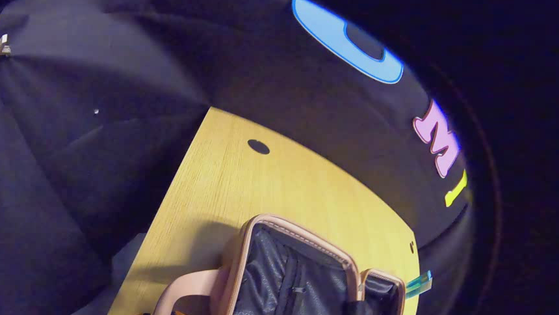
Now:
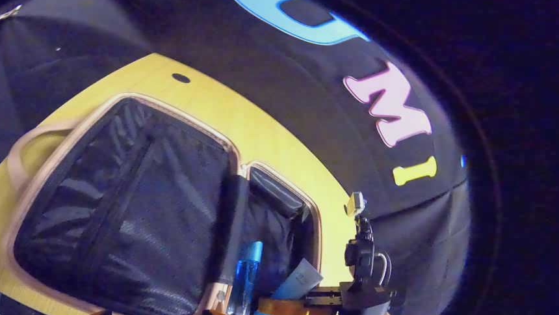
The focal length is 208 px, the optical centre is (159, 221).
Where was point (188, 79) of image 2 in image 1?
[266, 147]
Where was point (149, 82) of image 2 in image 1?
[234, 161]
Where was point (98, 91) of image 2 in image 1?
[179, 186]
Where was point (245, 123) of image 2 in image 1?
[335, 196]
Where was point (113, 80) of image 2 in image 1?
[195, 164]
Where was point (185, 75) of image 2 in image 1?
[261, 141]
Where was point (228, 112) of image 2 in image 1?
[319, 186]
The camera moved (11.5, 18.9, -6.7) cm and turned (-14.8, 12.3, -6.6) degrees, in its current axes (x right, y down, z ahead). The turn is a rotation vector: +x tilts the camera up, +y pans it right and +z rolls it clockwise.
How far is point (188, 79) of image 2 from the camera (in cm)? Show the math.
Same point in image 1: (266, 147)
Lens distortion: too large to triangulate
Estimated depth ≈ 48.2 cm
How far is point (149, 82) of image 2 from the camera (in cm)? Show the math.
Same point in image 1: (234, 161)
Lens distortion: too large to triangulate
Estimated depth ≈ 43.2 cm
